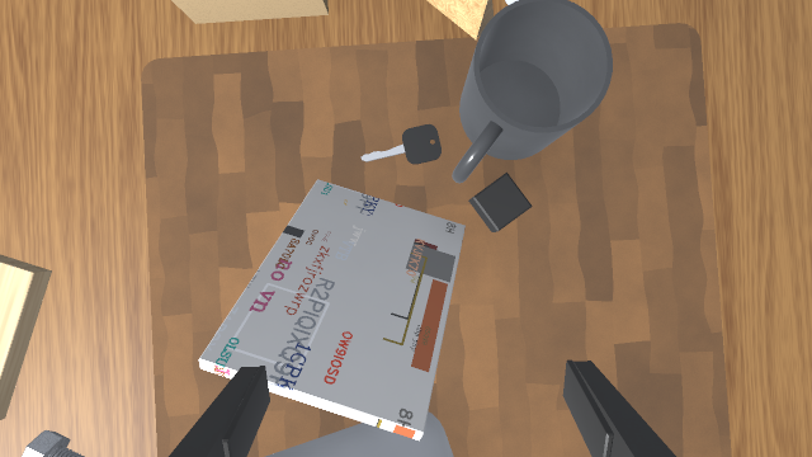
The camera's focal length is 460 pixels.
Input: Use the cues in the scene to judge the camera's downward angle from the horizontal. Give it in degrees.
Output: 88°
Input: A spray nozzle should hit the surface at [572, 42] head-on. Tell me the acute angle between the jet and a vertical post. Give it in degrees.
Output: 90°
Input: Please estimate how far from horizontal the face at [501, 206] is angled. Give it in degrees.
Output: 0°
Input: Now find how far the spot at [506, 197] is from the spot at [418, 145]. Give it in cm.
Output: 7.7 cm
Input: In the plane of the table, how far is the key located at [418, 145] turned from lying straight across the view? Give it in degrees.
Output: 13°
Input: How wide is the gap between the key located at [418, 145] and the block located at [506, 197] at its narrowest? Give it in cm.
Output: 3.8 cm
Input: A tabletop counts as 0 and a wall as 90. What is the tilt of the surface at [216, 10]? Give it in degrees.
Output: 90°
